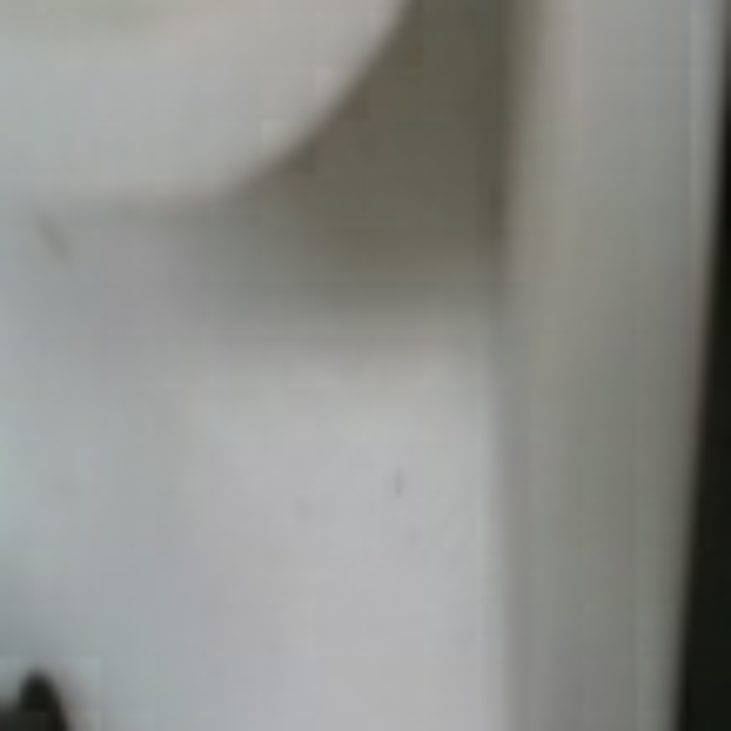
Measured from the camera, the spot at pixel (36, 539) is 0.088 m away.
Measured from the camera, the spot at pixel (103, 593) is 0.089 m away.
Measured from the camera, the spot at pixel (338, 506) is 0.087 m away.
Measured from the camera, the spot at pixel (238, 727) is 0.093 m away.
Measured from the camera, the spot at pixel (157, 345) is 0.083 m away.
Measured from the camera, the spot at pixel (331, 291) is 0.081 m away.
